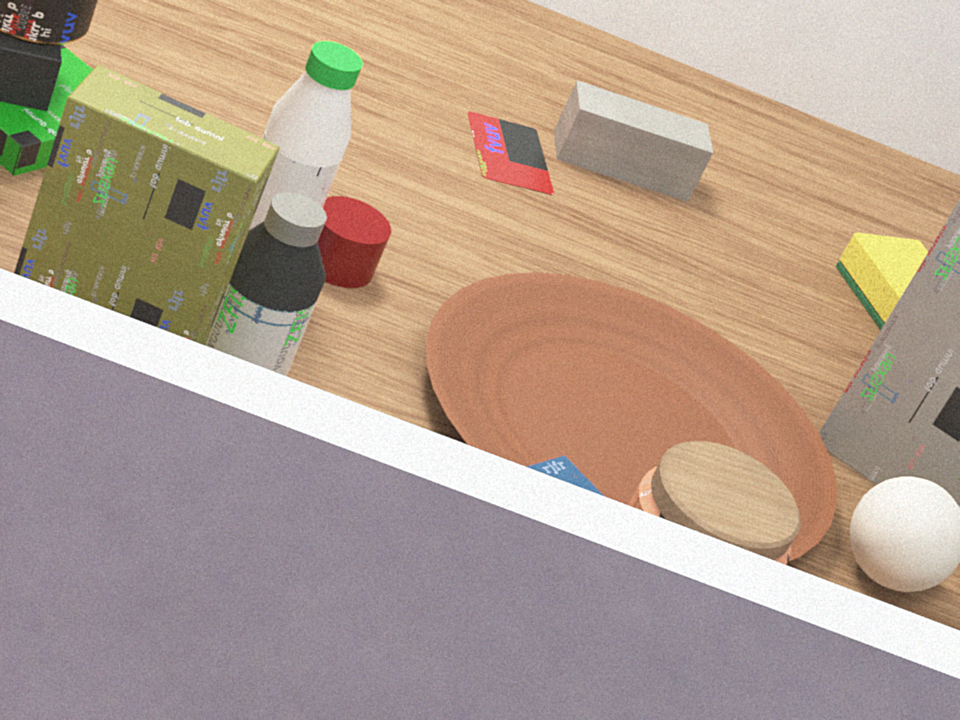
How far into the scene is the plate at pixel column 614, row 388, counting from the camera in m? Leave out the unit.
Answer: 1.31
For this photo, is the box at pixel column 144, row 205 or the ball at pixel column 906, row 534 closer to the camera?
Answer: box
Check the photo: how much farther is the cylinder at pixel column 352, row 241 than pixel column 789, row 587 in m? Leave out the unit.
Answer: 0.70
